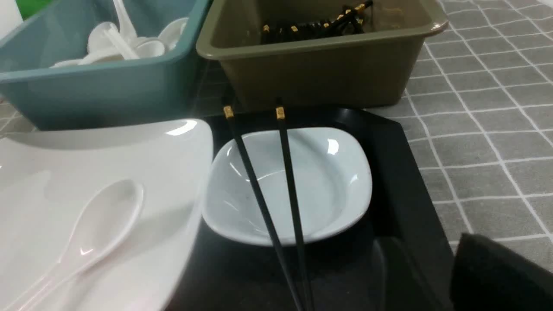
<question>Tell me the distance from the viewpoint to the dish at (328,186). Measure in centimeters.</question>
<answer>It's roughly 31.7 centimeters from the lens.</answer>
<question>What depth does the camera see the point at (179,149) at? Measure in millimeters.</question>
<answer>Roughly 362 millimeters.</answer>
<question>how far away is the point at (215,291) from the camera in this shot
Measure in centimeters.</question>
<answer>Its depth is about 26.1 centimeters.</answer>
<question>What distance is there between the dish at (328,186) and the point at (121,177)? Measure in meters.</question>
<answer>About 0.187 meters.</answer>
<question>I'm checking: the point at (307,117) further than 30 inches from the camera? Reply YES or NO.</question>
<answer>NO</answer>
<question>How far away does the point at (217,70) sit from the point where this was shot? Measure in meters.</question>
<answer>It's roughly 0.522 meters from the lens.</answer>
